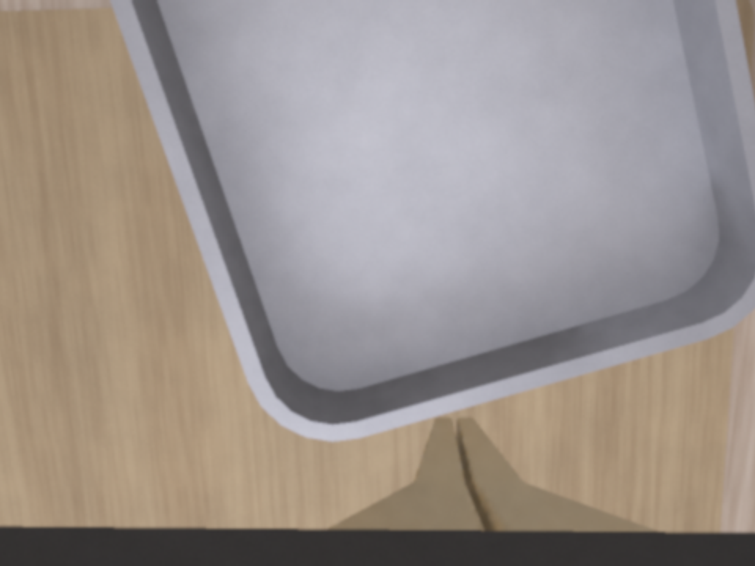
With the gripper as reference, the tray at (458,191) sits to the right.
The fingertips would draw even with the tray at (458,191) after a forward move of 7.7 inches.
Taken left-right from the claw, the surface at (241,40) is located 2.8 inches to the left.
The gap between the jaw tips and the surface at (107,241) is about 9.3 inches.
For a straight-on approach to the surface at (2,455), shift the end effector 7.3 inches to the left and 4.0 inches down.
